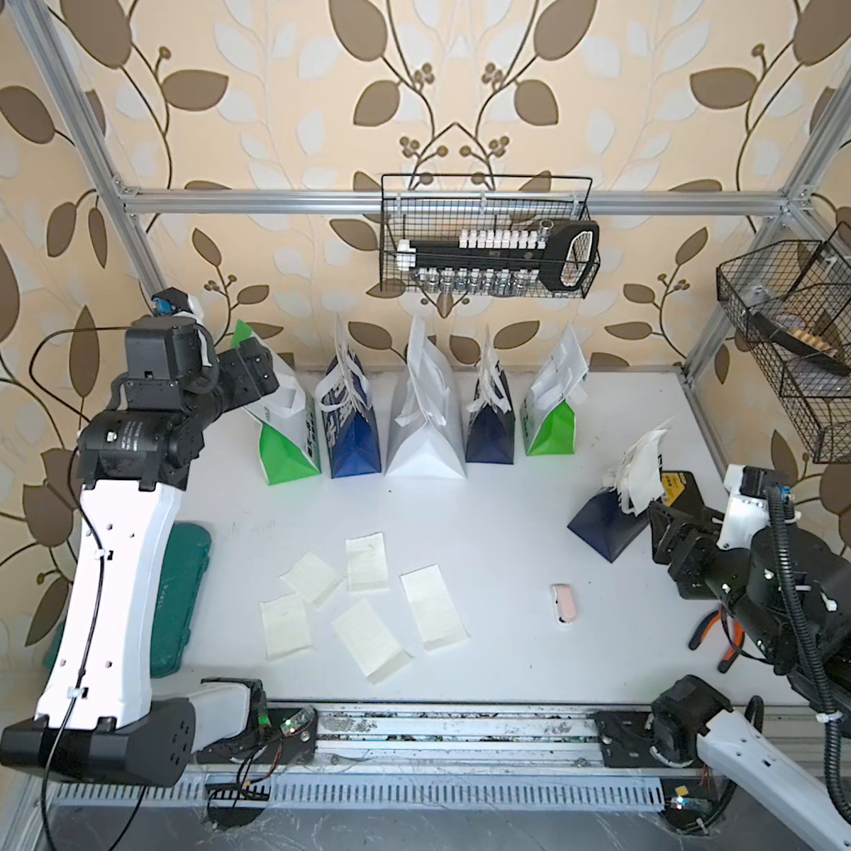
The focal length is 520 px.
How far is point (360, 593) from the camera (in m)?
0.90
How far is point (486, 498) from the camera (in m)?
0.98
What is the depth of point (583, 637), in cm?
86.8
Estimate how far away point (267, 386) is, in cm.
61.8
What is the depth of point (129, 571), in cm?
39.9
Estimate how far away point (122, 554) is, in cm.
40.6
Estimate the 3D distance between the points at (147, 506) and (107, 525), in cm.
3.1
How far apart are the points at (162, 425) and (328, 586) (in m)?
0.55
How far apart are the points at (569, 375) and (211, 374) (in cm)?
60.4
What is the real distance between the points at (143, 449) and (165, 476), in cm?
2.8
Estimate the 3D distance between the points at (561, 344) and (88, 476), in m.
0.78
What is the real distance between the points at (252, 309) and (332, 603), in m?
0.64
